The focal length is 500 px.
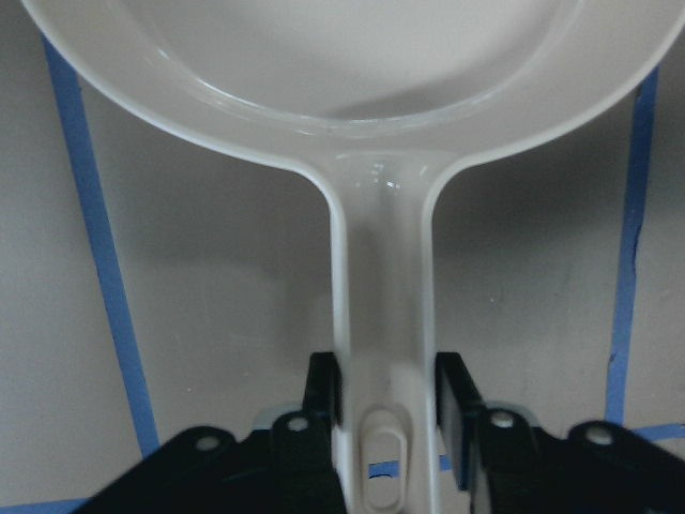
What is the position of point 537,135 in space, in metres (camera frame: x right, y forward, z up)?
(0.058, 0.157, 0.038)

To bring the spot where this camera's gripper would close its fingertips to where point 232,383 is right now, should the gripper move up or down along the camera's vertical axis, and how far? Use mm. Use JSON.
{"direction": "down", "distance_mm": 22}

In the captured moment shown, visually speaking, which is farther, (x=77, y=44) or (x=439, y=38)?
(x=439, y=38)

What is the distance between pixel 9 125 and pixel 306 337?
0.150m

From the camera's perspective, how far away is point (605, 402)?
25.9 centimetres

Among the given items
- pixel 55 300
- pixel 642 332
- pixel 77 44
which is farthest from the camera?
pixel 642 332

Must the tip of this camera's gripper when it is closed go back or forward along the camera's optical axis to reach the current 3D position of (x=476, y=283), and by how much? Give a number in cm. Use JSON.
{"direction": "forward", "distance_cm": 7.5}

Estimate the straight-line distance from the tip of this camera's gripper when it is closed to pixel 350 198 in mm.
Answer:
59

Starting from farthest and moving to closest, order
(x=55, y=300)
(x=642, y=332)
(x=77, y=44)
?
(x=642, y=332), (x=55, y=300), (x=77, y=44)

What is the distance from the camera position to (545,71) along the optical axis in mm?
196

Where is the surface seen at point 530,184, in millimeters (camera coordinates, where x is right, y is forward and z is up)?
(80, 222, 32)

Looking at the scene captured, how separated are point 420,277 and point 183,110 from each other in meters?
0.096

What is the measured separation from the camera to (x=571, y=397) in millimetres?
257

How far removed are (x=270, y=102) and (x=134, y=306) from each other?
10.8cm

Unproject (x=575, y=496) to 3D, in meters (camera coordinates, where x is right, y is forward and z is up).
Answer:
(0.043, 0.095, -0.046)

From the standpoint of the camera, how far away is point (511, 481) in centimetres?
8.1

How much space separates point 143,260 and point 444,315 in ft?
0.454

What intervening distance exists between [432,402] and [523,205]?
111 mm

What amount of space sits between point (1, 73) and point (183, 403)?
0.519 ft

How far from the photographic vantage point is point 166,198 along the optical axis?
0.211 metres

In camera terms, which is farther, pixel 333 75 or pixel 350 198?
pixel 333 75

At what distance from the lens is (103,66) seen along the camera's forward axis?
15.2 cm

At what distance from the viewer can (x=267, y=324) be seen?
23.1cm

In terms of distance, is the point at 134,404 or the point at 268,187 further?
the point at 134,404

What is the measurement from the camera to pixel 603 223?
0.757 feet

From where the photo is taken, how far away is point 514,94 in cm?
19.9

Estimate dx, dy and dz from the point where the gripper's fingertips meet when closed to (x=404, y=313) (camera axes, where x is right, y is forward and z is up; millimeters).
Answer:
(6, 6, 20)
